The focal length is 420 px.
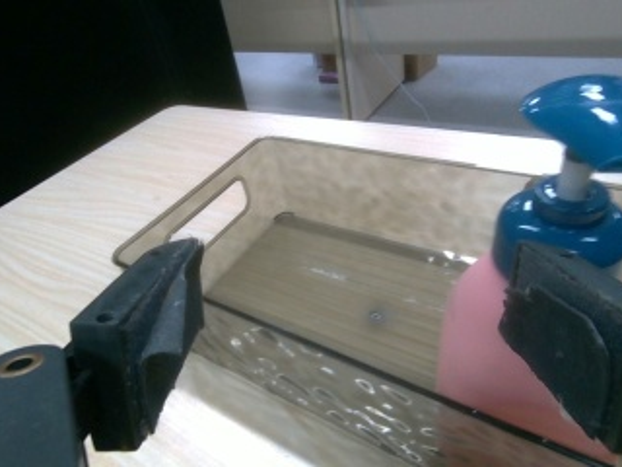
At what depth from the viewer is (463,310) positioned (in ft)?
0.504

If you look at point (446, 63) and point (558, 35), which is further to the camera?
point (446, 63)

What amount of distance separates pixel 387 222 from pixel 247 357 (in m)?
0.153

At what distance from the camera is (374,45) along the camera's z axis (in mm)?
1637

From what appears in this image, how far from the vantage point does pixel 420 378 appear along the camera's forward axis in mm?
239

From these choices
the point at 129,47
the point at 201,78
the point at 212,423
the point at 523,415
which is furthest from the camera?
the point at 201,78

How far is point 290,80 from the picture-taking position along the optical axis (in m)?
2.520

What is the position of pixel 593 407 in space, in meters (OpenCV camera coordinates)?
(0.048, 0.030, 0.071)

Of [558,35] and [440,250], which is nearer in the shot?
[440,250]

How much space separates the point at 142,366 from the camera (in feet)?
0.227

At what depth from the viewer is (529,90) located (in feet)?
6.233

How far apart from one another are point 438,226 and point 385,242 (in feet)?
0.144

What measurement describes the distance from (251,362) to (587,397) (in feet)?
0.593

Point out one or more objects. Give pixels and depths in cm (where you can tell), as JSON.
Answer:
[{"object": "clear plastic bin", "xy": [226, 203]}, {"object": "pink pump bottle", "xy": [486, 341], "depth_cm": 14.3}]

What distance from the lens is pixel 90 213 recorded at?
44.2 centimetres

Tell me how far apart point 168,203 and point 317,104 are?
1.886m

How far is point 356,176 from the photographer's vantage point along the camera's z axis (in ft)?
1.021

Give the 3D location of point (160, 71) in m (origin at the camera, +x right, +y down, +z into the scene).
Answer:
(-0.503, -0.543, 1.410)
